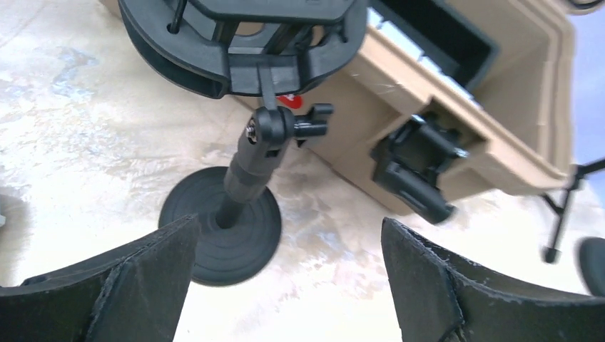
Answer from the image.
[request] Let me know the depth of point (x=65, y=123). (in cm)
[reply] 26.8cm
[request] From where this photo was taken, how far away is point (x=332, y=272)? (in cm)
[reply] 30.8cm
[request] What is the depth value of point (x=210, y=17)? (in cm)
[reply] 10.5cm
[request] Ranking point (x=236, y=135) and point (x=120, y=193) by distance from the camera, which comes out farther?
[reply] point (x=236, y=135)
